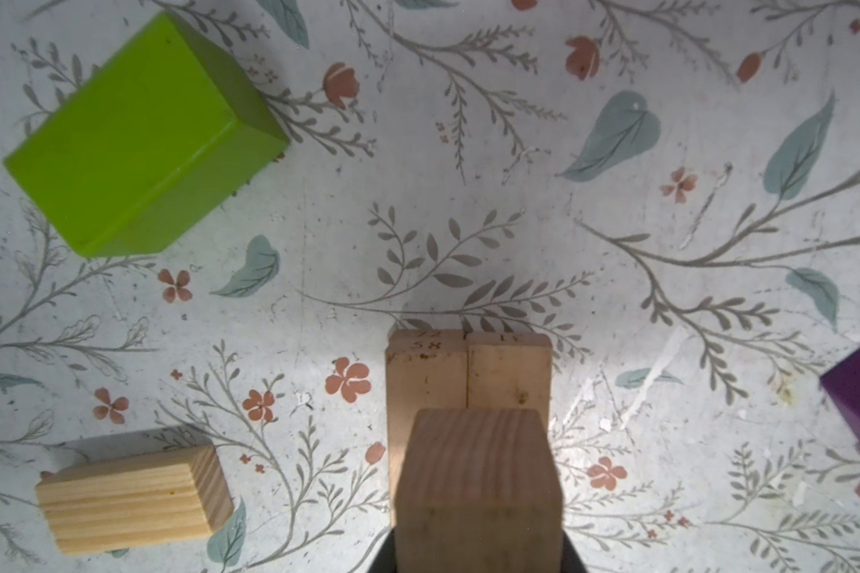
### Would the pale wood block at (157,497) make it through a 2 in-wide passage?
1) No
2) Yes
2

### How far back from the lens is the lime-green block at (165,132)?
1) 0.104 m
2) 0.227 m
1

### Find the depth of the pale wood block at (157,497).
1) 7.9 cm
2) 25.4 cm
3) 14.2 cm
3

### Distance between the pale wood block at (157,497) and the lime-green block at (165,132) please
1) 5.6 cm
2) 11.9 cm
2

